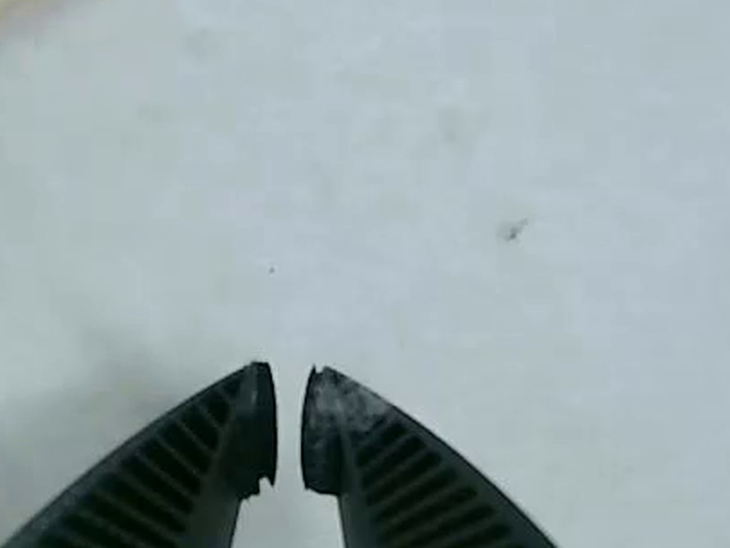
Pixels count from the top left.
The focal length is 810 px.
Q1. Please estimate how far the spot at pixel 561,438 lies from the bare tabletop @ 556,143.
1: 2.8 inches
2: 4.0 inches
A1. 1

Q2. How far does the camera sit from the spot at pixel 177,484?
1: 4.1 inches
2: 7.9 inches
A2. 1

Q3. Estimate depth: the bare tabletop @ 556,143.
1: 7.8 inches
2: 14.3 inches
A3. 1

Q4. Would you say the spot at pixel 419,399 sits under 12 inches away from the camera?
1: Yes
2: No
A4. 1

